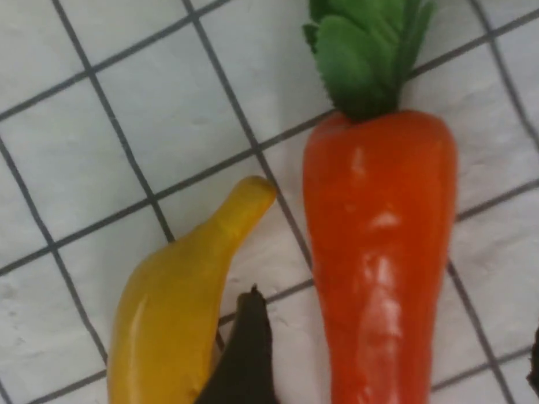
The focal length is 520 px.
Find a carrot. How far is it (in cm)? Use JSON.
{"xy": [380, 150], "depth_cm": 13.8}
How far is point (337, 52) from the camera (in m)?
0.146
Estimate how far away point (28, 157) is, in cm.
18.7
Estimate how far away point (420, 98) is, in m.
0.174
